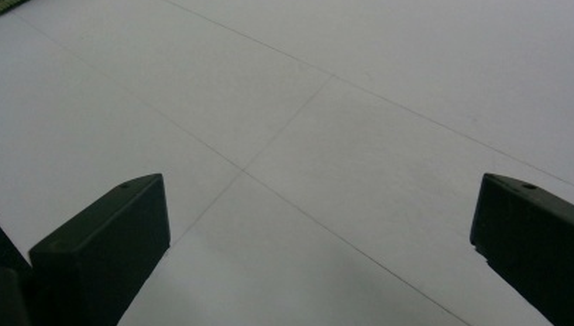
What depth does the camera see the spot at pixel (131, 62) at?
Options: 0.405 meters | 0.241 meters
0.241 meters
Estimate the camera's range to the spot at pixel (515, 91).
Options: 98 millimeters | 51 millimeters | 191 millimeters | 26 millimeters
191 millimeters
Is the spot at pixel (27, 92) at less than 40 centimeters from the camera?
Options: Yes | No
Yes
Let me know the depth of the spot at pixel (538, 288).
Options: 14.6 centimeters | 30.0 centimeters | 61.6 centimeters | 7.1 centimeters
7.1 centimeters
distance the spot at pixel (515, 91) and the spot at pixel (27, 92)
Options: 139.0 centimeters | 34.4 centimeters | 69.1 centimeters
34.4 centimeters
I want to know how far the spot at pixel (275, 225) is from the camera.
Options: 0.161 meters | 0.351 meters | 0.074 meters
0.161 meters
